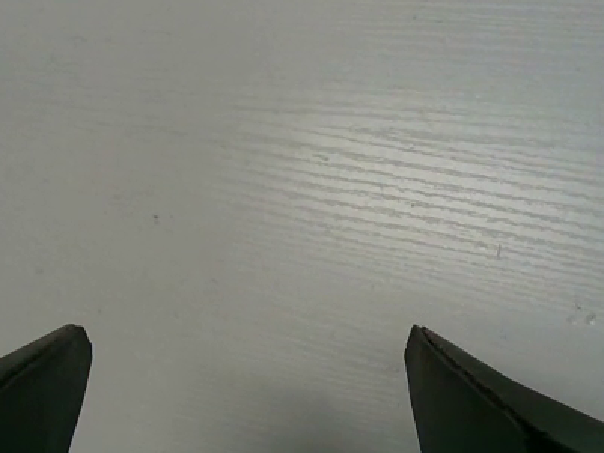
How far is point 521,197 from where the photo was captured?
9.20 inches

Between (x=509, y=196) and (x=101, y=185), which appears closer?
(x=509, y=196)

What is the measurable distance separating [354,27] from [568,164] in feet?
0.341

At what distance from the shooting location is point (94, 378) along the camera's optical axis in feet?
0.901

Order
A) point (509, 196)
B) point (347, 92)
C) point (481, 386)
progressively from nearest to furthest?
1. point (481, 386)
2. point (509, 196)
3. point (347, 92)

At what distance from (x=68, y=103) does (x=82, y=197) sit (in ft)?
0.161

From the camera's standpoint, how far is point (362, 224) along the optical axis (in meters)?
0.249

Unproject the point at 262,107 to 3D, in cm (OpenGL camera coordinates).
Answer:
(-1.8, 5.2, -26.7)

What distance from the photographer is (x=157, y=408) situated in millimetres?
264

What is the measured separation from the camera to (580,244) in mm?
226

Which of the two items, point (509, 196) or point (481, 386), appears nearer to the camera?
point (481, 386)

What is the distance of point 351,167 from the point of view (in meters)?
0.253

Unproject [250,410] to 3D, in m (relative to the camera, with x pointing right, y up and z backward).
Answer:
(-0.022, -0.081, -0.252)

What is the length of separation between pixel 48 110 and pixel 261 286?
14.5 centimetres

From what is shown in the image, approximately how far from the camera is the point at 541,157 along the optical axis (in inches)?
9.20

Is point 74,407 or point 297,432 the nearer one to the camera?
point 74,407

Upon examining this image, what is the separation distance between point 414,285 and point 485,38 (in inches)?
4.02

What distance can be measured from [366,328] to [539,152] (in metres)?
0.096

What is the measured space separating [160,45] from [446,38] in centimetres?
13.1

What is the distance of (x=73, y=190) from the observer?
0.289 m

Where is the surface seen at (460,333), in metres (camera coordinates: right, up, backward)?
(0.062, -0.043, -0.233)

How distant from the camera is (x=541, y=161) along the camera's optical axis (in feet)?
0.766

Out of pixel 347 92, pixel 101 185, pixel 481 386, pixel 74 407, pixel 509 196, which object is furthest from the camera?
pixel 101 185
